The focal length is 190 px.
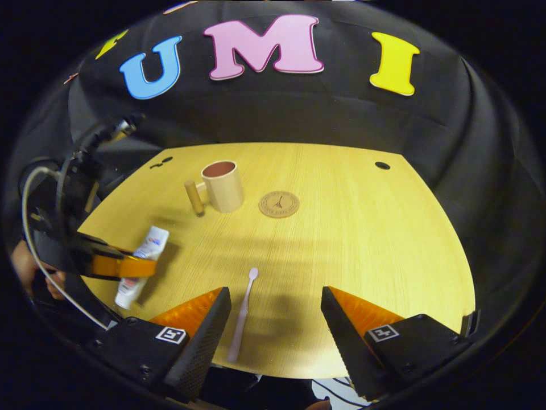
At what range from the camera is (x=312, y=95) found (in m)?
0.48

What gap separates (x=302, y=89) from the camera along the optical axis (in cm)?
46.9

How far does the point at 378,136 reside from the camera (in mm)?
563

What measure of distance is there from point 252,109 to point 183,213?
0.45 meters

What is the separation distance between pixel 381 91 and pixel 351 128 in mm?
205

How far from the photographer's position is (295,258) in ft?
0.95

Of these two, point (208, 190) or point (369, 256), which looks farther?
point (208, 190)

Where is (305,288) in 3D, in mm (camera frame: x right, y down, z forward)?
(50, 141, 245)

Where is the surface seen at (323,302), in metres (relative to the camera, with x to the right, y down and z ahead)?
(0.043, 0.090, 0.126)

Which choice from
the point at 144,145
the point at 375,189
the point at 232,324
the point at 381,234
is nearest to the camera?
the point at 232,324

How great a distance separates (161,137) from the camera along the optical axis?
2.183ft

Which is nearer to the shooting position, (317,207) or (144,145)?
(317,207)

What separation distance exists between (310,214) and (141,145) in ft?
2.79

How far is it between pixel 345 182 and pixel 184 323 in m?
0.47

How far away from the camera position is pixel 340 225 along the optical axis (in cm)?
33.7

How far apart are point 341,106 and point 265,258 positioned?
572 millimetres

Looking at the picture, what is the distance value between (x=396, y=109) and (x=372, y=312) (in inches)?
27.19

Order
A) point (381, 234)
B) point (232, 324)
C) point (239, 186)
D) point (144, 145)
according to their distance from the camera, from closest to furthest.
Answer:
1. point (232, 324)
2. point (381, 234)
3. point (239, 186)
4. point (144, 145)

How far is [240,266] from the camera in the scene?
0.28 m

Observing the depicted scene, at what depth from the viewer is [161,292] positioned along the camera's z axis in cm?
24.0

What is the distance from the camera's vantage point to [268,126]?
23.98 inches

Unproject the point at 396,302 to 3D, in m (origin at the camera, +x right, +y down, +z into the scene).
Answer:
(0.195, 0.169, 0.198)

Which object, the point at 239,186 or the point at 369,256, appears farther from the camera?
the point at 239,186
